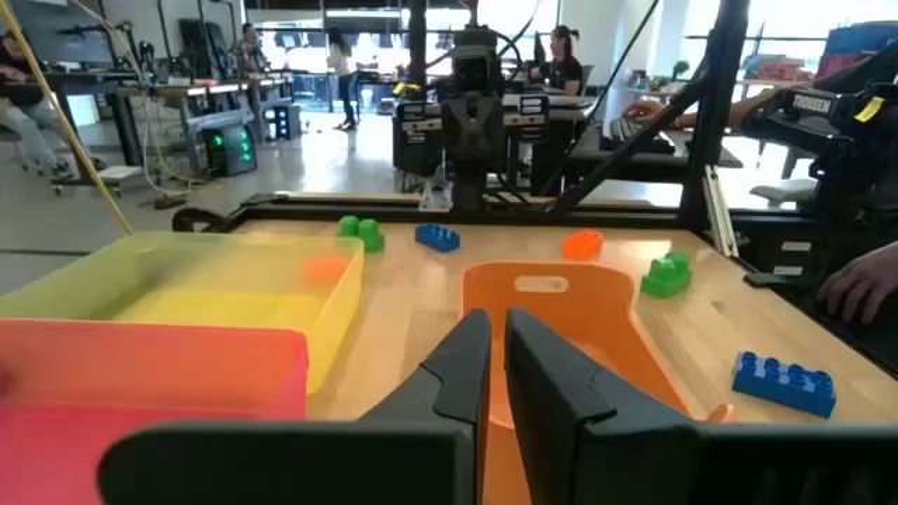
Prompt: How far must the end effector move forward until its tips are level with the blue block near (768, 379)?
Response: 20.0 cm

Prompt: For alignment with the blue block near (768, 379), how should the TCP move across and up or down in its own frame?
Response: 23.4 cm to the right / 15.3 cm down

